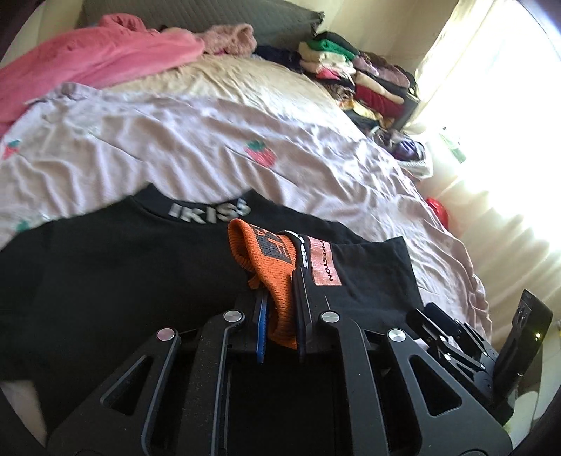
Is it the case that pixel x=295, y=66 is closer to the camera than the pale purple bedspread at pixel x=210, y=140? Yes or no?
No
Estimate the camera's range to pixel x=114, y=232. Answer in a sentence.
In this image, the depth of pixel x=114, y=232 is roughly 16.8 cm.
Distance of pixel x=115, y=108 from the lens? Answer in a sentence.
From the viewpoint of this photo, pixel x=115, y=108 is 29.6 cm away.
In three-dimensional space, how far apart are pixel x=295, y=66 and pixel x=114, y=232? Tell me briefly.
The distance separating pixel x=295, y=66 and pixel x=114, y=232 is roughly 167.3 cm.
Does pixel x=369, y=262 lie farther from the camera than pixel x=387, y=196? Yes or no?
No
Next, the distance between the pale purple bedspread at pixel x=210, y=140 and pixel x=387, y=196. Answer in a sentence.
A straight line from the pale purple bedspread at pixel x=210, y=140 to pixel x=387, y=196 would be 37.1 cm long.
Find the depth of pixel x=283, y=113. Tell me briefly.
Along the camera's viewing axis, pixel x=283, y=113 is 58.4 cm out.
Looking at this photo, what's the depth of pixel x=374, y=217? Tell me briefly.
The z-distance from the camera to pixel x=374, y=217 is 35.8 cm.
